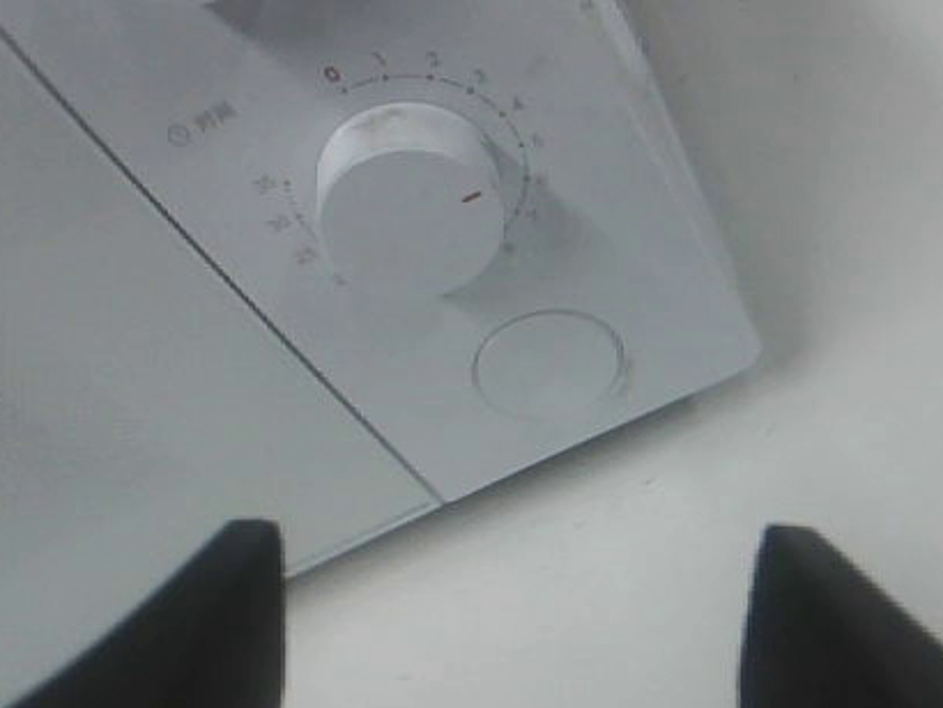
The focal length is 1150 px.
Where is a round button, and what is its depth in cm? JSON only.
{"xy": [546, 366], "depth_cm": 26.8}
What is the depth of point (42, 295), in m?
0.235
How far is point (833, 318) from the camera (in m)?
0.295
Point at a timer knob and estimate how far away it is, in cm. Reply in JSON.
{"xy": [412, 217], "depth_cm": 21.8}
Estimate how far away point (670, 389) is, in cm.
27.9
